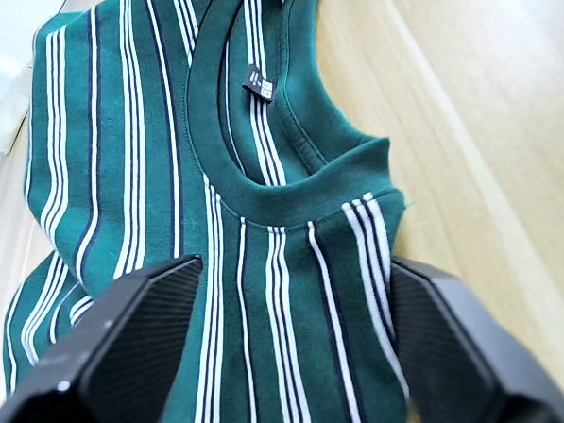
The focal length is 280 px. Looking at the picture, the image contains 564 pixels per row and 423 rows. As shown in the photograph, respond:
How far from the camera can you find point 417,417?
0.07 metres

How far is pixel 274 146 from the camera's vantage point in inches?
5.58

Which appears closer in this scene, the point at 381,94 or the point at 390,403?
the point at 390,403

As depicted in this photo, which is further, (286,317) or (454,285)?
(286,317)

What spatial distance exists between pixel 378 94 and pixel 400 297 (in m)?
0.08

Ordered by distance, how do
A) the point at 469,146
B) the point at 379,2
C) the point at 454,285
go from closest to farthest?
the point at 454,285
the point at 469,146
the point at 379,2

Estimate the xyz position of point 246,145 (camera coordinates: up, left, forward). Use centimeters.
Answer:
(3.2, 1.8, 14.3)

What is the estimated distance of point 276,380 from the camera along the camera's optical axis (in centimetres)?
10.2

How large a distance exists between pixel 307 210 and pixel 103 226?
12.6 centimetres

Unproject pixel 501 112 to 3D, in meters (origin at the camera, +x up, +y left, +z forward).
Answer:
(0.030, -0.067, 0.089)

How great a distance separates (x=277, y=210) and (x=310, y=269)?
0.113 ft

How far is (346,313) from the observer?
8.9 cm

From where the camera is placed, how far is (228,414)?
109mm

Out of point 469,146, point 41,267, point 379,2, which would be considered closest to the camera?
point 469,146

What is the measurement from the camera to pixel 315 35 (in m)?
0.14

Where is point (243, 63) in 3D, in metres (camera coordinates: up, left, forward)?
(0.075, 0.020, 0.151)

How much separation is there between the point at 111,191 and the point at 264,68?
11.3 cm

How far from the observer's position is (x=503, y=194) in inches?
3.28

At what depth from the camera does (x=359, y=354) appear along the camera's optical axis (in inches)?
3.28

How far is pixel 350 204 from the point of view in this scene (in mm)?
107

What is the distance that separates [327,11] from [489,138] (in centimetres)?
9.9

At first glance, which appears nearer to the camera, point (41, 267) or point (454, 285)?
point (454, 285)

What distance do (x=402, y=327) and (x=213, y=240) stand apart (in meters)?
0.10
